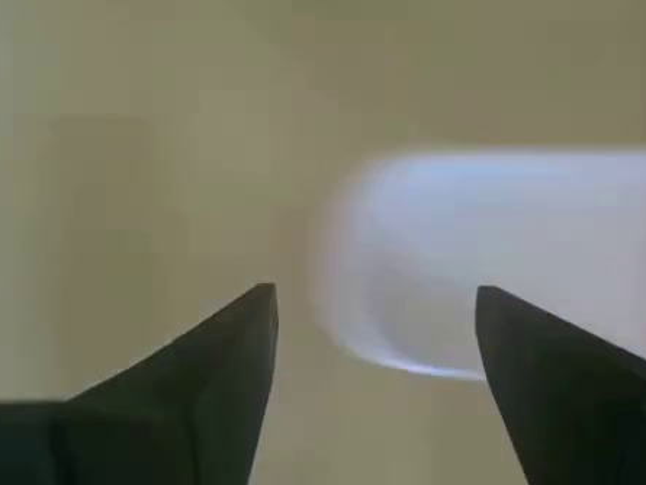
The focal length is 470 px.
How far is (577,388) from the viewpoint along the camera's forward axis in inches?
2.73

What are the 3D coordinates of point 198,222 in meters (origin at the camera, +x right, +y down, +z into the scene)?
(-0.046, -0.007, 0.177)

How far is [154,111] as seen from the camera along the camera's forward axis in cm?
17.4

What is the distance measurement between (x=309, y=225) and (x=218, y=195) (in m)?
0.036

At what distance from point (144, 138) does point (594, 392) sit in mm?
162

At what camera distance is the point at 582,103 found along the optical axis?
187mm

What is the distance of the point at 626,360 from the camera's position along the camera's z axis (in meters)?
0.070

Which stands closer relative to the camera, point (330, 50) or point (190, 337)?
point (190, 337)

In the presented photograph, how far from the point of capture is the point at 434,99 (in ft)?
0.599

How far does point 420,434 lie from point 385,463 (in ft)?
0.059

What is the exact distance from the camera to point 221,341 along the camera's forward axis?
2.95 inches

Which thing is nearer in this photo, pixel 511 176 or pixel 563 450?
pixel 563 450

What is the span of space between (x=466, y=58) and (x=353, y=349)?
0.123 metres

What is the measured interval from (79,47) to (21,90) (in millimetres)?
26

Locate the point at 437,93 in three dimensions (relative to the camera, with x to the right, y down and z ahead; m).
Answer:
(0.045, -0.059, 0.182)

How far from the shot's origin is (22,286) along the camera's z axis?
17.4cm

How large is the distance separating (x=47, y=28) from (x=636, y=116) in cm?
23.2

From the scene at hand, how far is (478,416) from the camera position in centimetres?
18.9

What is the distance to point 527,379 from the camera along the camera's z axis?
8.3 centimetres

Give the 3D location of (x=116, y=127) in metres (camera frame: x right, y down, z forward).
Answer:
(-0.075, -0.042, 0.174)
